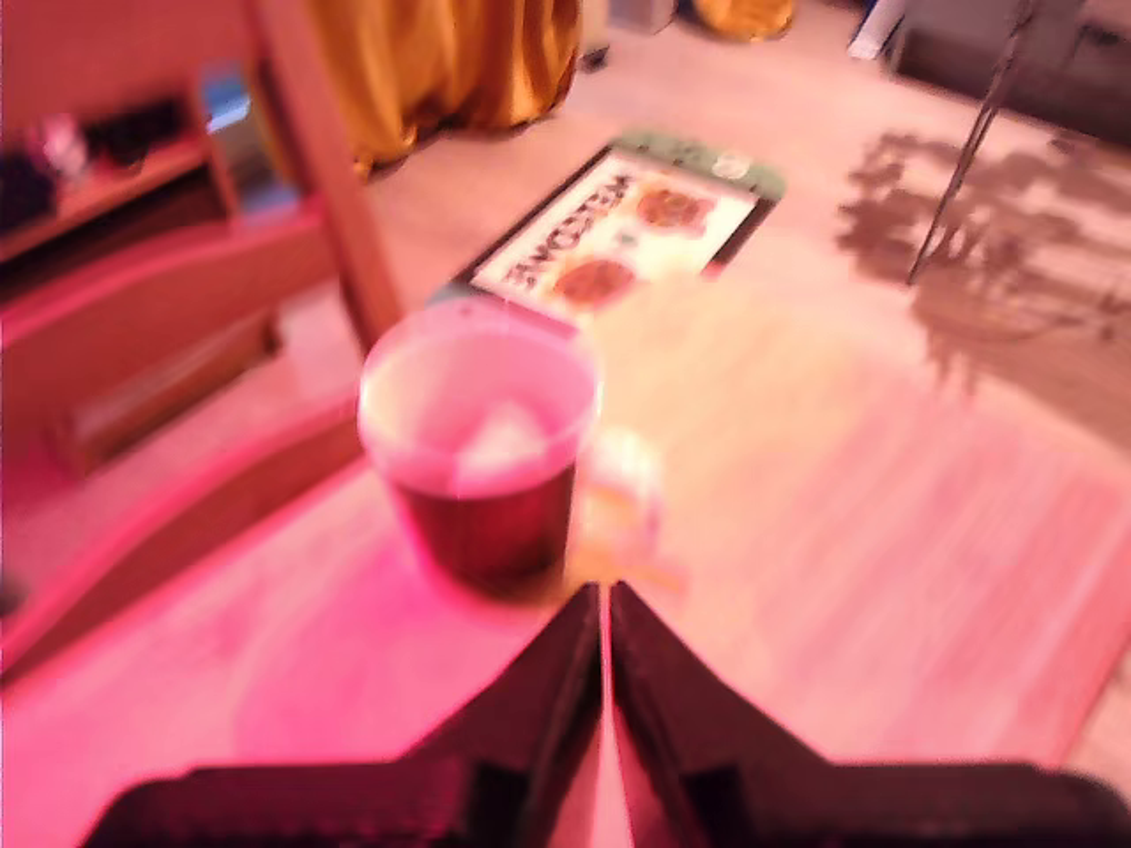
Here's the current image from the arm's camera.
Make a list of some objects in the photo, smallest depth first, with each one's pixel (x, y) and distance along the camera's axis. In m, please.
1. glass mug: [479, 417], 0.314 m
2. wooden chair: [73, 340], 0.392 m
3. wooden shelf: [106, 188], 1.067 m
4. thin black metal pole: [1001, 83], 1.548 m
5. yellow curtain: [400, 69], 1.748 m
6. welcome door mat: [647, 209], 1.785 m

